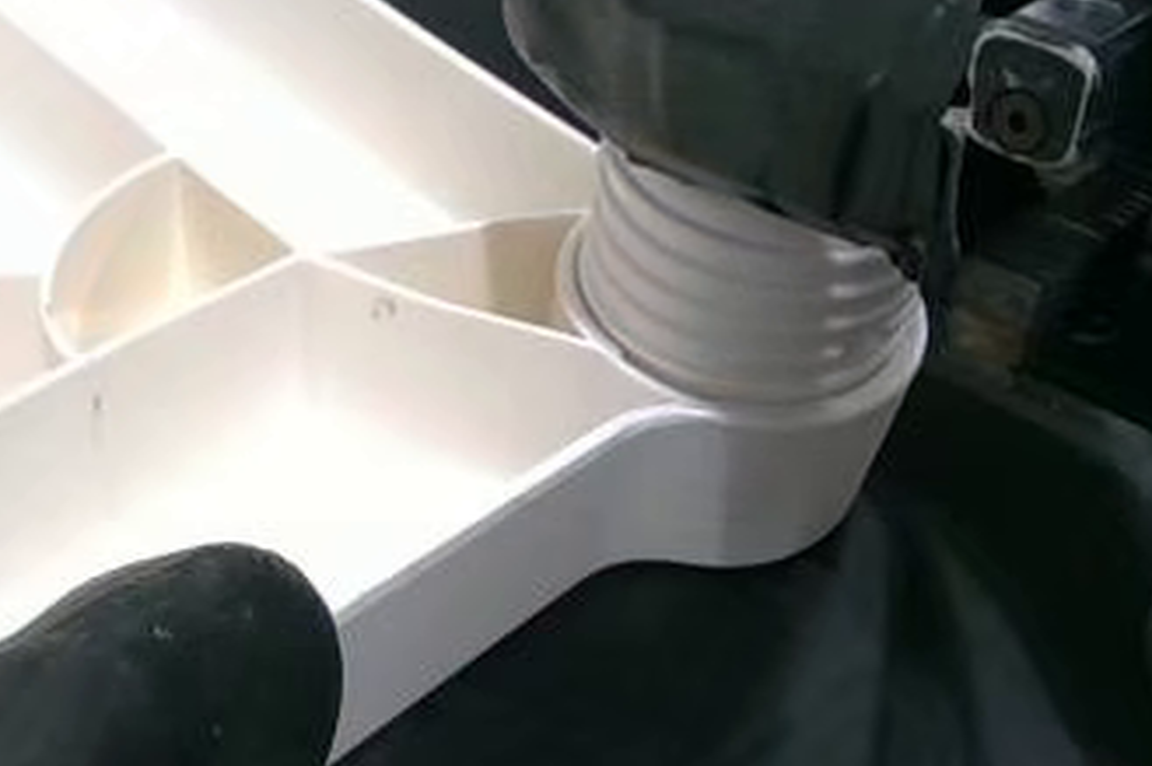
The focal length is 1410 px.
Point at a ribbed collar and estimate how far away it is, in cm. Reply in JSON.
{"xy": [747, 313], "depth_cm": 18.1}
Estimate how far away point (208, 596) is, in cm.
8.6
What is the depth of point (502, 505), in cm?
16.9
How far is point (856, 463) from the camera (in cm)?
20.6
